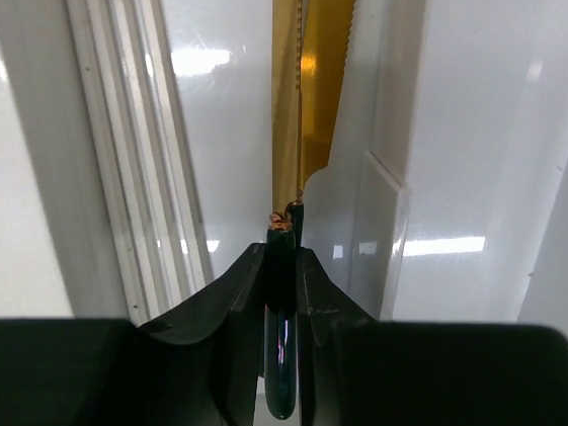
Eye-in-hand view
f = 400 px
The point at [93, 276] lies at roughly 0.15 metres from the camera.
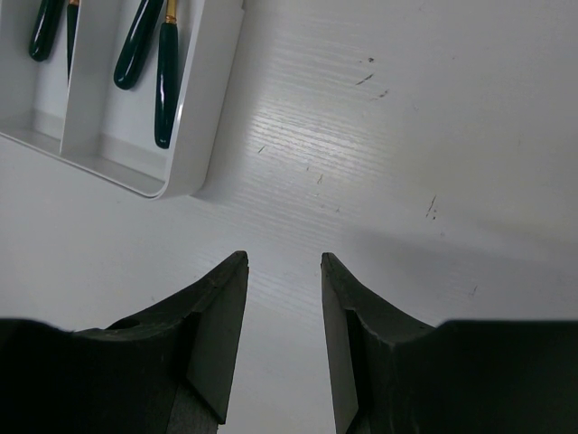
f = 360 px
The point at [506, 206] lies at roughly 0.20 metres from the camera.
